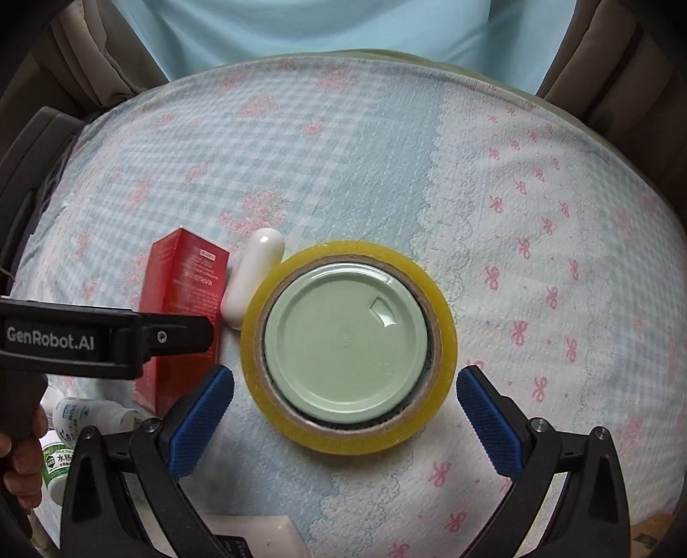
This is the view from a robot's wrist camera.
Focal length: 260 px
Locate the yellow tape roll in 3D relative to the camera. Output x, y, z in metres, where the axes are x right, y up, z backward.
(0.012, -0.060, -0.097)
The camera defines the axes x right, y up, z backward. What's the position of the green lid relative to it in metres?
(0.000, -0.016, -0.109)
